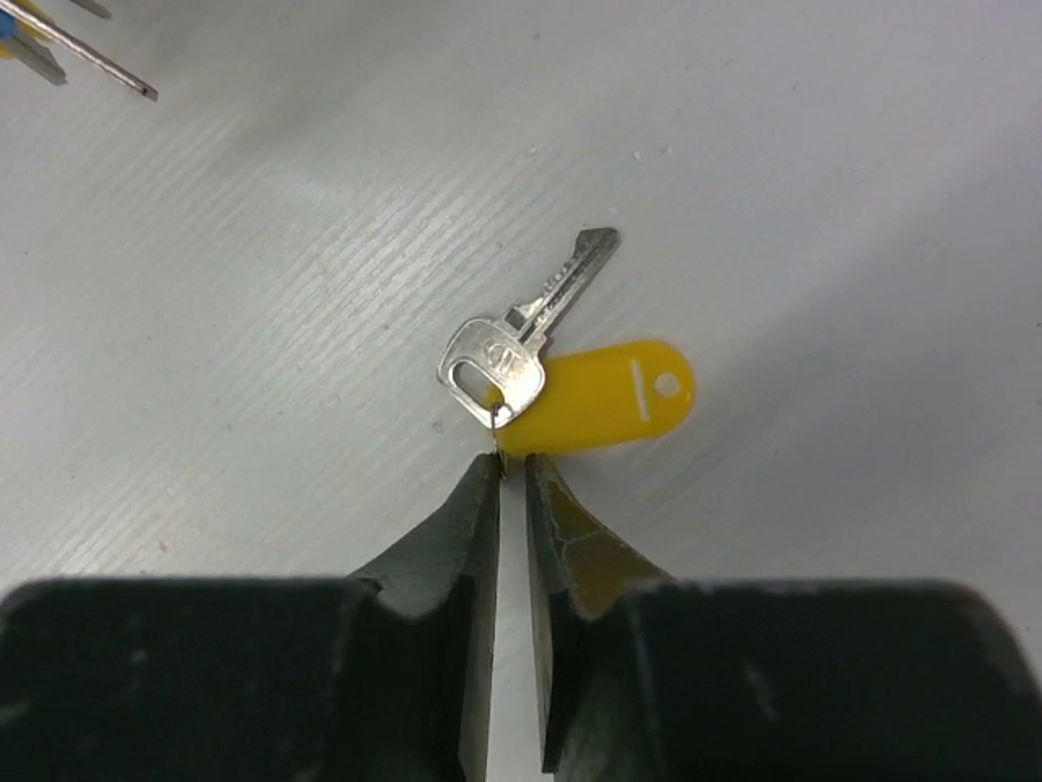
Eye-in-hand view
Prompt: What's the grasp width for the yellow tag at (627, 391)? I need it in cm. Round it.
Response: 2 centimeters

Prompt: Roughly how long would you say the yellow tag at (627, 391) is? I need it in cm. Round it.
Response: 4 centimeters

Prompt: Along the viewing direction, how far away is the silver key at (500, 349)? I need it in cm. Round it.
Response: 15 centimeters

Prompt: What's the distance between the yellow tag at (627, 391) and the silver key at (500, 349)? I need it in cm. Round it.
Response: 3 centimeters

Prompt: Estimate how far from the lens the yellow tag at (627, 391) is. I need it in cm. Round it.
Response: 15 centimeters

